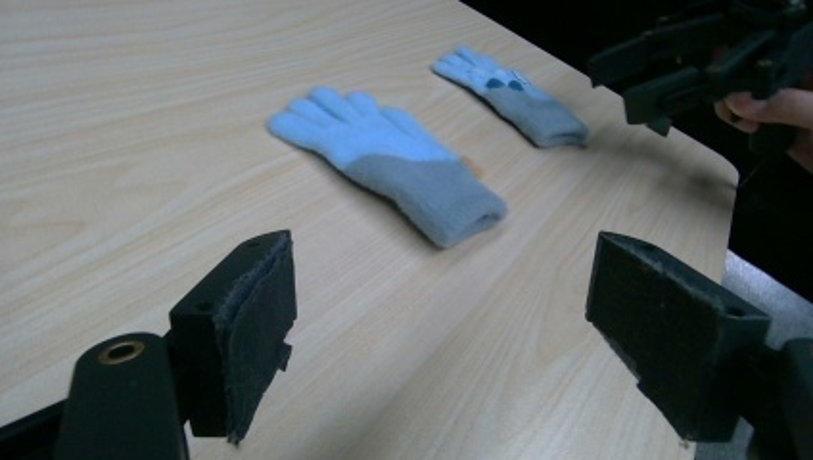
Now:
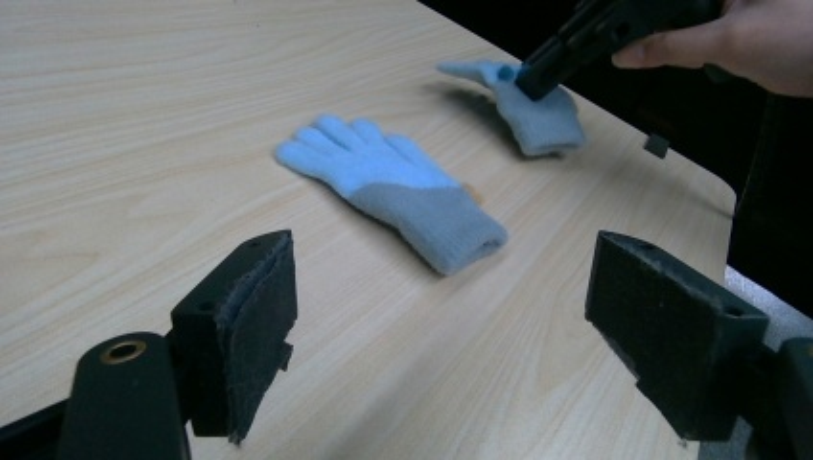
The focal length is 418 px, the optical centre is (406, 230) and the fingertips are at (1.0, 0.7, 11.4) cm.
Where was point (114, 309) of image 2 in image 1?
[100, 278]
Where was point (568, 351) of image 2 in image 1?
[568, 325]
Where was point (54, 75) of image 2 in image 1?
[37, 42]
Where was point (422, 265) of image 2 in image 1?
[420, 237]
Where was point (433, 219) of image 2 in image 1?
[431, 191]
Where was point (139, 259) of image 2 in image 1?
[126, 229]
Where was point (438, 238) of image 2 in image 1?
[435, 210]
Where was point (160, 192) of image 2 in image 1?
[148, 162]
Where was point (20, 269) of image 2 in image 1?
[0, 237]
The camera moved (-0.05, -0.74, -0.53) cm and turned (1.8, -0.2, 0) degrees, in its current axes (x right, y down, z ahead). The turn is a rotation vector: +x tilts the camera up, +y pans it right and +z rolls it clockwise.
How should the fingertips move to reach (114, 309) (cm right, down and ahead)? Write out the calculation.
Match in image 1: (100, 278)
Lens distortion: small
Corrected for the turn = (100, 278) rotated by (-1.8, 0.2, 0) degrees = (101, 291)
Parallax in y = 291 - 309 = -18 px
Pixels from centre = 291 - 230 = 61 px
Depth = (focal length × move down - pixels from centre × move ahead) / parallax = (418 × (-0.74) - 61 × (-0.53)) / (-18) = (-309.32 - (-32.33)) / (-18) = -276.99 / (-18) = 15.4 cm
Right of the camera ≈ -10.9 cm
Down from the camera ≈ 3.0 cm
Offset = (right, down, depth) - fingertips = (-10.9, 3.0, 15.4) - (1.0, 0.7, 11.4) = (-11.9, 2.3, 4.0) cm
Between the fingers? no
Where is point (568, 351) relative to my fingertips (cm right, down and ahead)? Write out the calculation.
Match in image 1: (568, 325)
Lens distortion: small
Corrected for the turn = (568, 325) rotated by (-1.8, 0.2, 0) degrees = (571, 339)
Parallax in y = 339 - 351 = -12 px
Pixels from centre = 339 - 230 = 109 px
Depth = (focal length × move down - pixels from centre × move ahead) / parallax = (418 × (-0.74) - 109 × (-0.53)) / (-12) = (-309.32 - (-57.77)) / (-12) = -251.55 / (-12) = 21.0 cm
Right of the camera = (x - centre x) × depth / focal length = (568 - 406) × 21.0 / 418 = 8.1 cm
Down from the camera = (y - centre y) × depth / focal length = (351 - 230) × 21.0 / 418 = 6.1 cm
Offset = (right, down, depth) - fingertips = (8.1, 6.1, 21.0) - (1.0, 0.7, 11.4) = (7.1, 5.4, 9.6) cm
Between the fingers? no
